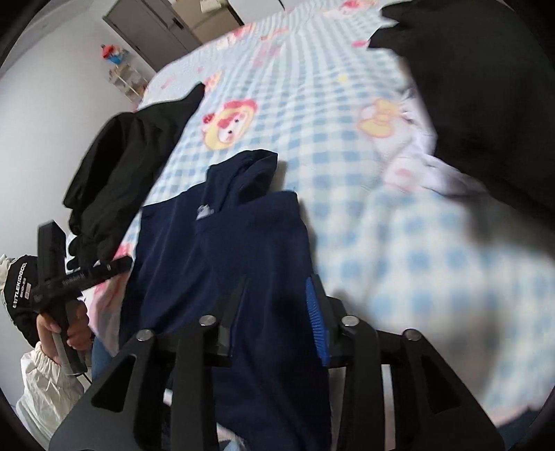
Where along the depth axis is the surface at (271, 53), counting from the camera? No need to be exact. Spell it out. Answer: three hundred ninety-one millimetres
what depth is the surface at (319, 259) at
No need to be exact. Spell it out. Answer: one hundred fifty-nine millimetres
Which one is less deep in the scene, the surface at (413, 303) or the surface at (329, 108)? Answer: the surface at (413, 303)
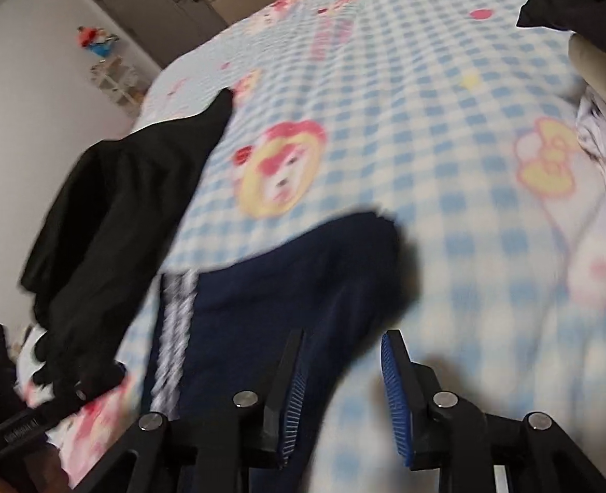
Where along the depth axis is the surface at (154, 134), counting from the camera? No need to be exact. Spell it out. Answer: four hundred ninety-seven millimetres
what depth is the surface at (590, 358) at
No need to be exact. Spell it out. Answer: eighty-seven millimetres
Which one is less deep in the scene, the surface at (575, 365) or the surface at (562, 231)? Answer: the surface at (575, 365)
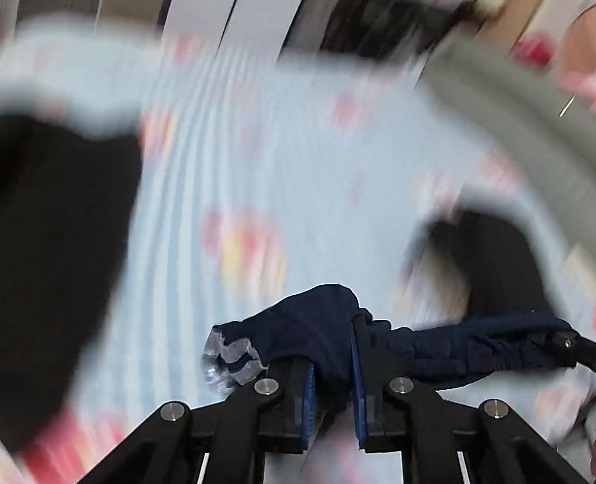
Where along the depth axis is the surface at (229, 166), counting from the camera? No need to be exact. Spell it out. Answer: four hundred seventy-three millimetres
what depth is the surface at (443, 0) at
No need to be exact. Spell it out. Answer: one thousand two hundred sixty-five millimetres
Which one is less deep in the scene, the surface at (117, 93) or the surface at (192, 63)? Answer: the surface at (117, 93)
